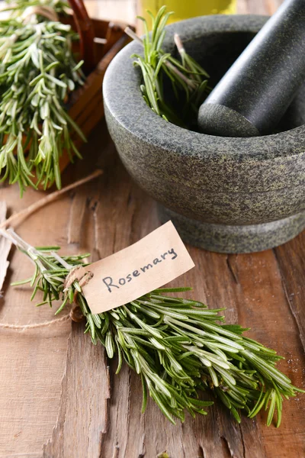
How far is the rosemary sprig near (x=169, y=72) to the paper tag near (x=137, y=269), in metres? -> 0.131 m
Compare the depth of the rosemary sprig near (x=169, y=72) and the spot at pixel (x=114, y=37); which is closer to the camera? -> the rosemary sprig near (x=169, y=72)
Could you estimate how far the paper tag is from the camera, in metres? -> 0.419 m
